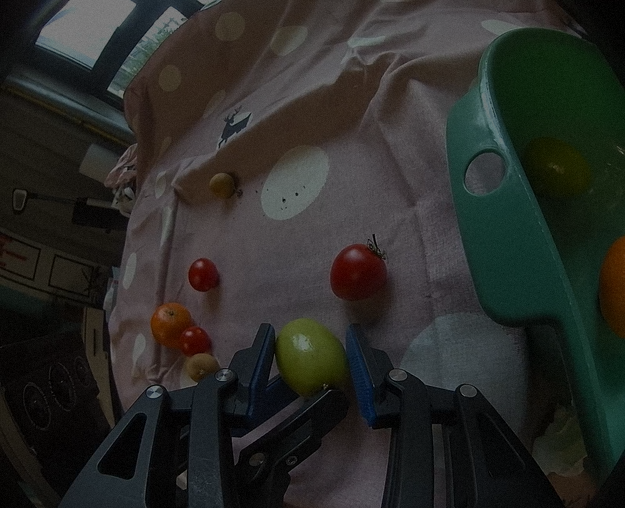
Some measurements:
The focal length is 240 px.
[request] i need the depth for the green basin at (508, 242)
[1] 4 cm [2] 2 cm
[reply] 1
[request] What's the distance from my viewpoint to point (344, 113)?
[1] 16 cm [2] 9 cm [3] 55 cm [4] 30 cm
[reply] 1
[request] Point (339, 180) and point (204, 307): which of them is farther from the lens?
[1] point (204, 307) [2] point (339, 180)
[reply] 1
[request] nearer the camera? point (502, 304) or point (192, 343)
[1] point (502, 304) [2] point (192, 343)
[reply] 1
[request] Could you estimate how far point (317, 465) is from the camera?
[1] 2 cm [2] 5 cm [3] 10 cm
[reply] 3
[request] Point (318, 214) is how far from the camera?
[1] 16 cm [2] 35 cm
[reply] 1
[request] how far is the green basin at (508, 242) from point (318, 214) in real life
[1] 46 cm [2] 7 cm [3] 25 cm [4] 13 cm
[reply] 4
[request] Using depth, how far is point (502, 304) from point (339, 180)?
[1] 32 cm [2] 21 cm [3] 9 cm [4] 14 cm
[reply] 4
